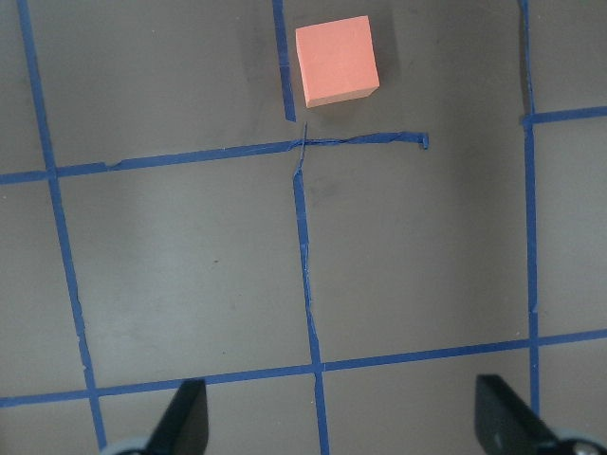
- How far in front of the tool tip does the orange block sit along the approach axis, ignoring sideways offset? Use m. Return JSON.
- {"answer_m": 0.227}
- Am I supposed to move up or down in my camera frame to point at the orange block? Return JSON.
- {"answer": "up"}
